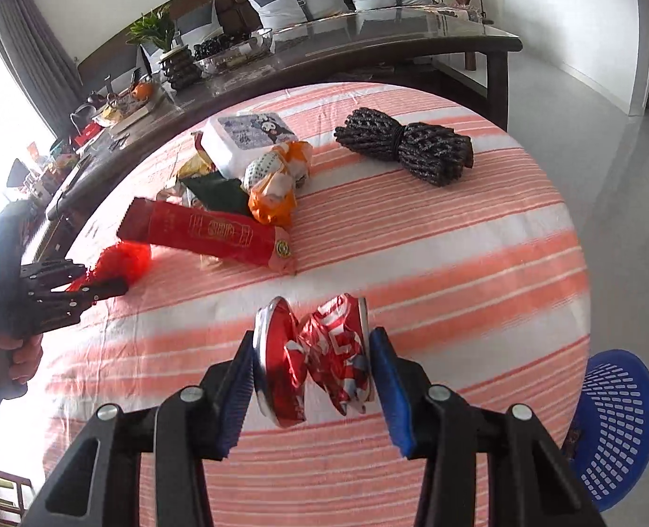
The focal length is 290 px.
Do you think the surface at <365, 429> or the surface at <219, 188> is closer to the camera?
The surface at <365, 429> is the nearer one.
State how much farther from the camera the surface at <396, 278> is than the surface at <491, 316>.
Roughly 0.034 meters.
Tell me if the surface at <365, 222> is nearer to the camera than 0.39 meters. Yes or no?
yes
